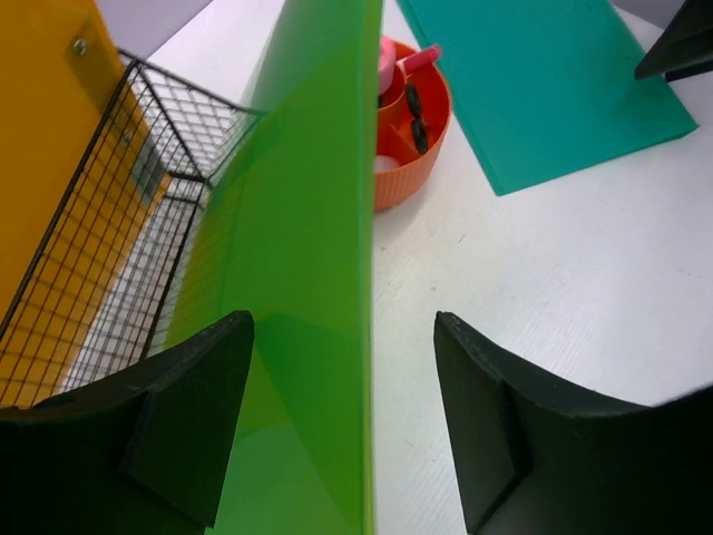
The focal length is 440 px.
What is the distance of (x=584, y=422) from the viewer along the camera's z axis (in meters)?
0.050

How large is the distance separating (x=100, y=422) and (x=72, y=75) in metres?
0.269

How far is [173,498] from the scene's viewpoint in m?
0.087

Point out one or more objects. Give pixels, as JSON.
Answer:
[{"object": "green folder", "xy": [301, 279]}]

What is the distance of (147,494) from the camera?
7.7cm

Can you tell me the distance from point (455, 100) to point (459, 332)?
0.438 metres

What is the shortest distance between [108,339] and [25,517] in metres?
0.398

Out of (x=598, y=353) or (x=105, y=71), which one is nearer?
(x=105, y=71)

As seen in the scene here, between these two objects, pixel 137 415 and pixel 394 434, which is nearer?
pixel 137 415

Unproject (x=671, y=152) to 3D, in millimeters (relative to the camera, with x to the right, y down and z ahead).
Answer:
(346, -135, 477)

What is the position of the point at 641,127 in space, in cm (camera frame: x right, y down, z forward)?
(31.5, -16.3, 48.1)

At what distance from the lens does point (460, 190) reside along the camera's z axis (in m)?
0.458

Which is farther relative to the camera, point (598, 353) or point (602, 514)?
point (598, 353)

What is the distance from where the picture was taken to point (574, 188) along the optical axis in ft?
1.512

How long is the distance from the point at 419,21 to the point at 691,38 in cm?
28.2

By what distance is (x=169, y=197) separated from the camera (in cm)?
44.4

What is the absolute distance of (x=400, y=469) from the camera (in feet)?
1.220

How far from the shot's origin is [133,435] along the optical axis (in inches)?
2.84
